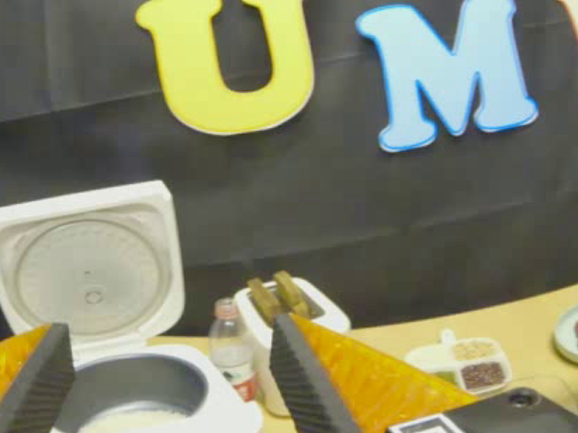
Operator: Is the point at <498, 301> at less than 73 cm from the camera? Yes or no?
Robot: no
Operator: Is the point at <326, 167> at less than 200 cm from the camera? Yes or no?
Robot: yes
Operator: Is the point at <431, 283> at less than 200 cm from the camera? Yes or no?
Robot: yes
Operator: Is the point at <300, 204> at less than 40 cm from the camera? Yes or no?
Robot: no
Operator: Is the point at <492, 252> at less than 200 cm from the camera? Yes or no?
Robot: yes
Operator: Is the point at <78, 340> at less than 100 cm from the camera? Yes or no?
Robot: yes
